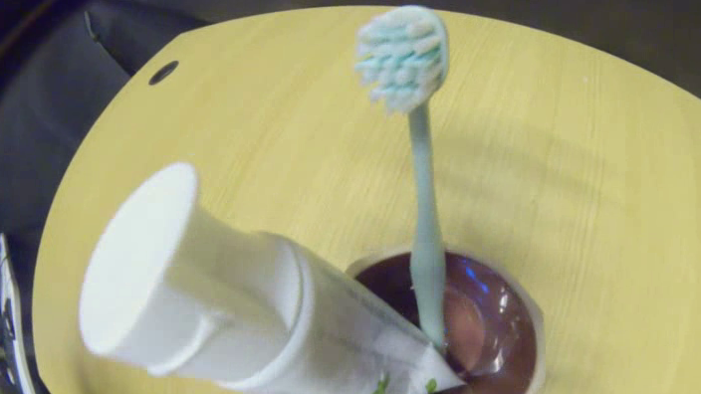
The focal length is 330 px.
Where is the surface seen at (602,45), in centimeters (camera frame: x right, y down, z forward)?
(26.9, -23.7, 25.8)

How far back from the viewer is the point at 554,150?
20.6 centimetres

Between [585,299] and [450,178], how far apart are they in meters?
0.132

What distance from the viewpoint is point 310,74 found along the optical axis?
11.70 inches

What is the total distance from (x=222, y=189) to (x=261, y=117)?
0.266ft

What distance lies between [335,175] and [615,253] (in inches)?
8.29

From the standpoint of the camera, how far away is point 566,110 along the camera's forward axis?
22.1cm

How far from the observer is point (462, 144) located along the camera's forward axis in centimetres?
22.4

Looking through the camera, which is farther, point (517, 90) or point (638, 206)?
point (517, 90)

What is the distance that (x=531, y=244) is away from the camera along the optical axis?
18.0 centimetres

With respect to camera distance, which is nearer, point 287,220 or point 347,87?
point 287,220

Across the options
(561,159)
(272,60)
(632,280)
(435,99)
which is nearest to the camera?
(632,280)

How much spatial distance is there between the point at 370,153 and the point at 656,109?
29.3 centimetres

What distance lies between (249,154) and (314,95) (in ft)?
0.266

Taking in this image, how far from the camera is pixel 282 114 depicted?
276 millimetres

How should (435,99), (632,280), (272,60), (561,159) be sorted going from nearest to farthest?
(632,280), (561,159), (435,99), (272,60)

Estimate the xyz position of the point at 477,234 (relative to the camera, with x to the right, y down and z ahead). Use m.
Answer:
(0.081, 0.026, 0.192)

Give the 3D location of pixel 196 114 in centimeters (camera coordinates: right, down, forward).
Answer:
(-17.4, -11.0, 31.7)

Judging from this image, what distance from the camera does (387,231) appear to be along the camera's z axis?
8.08 inches

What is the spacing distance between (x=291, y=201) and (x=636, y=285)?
25.8 centimetres

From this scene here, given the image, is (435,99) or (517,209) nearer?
(517,209)

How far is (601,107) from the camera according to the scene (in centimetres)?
21.6

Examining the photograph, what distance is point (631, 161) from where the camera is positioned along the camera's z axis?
0.187 meters
